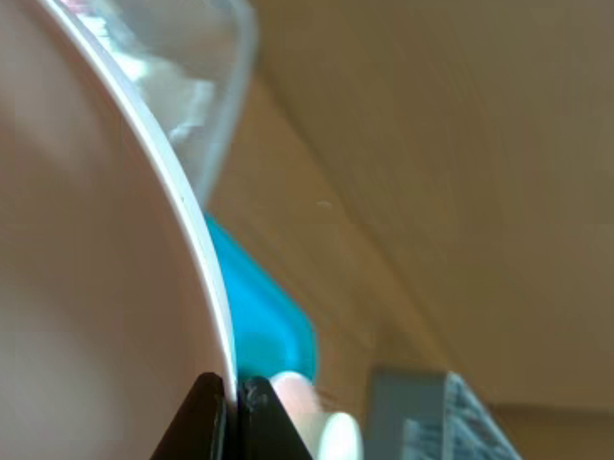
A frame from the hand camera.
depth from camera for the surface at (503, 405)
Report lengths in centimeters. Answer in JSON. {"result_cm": 128.3}
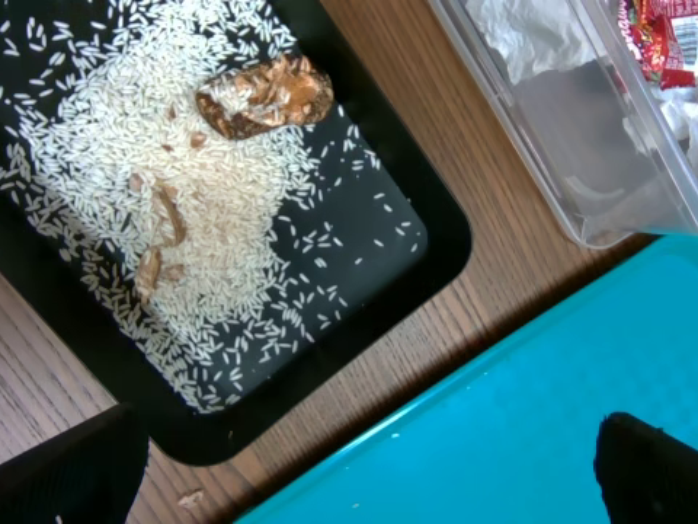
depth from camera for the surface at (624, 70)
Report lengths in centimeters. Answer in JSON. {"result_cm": 18.6}
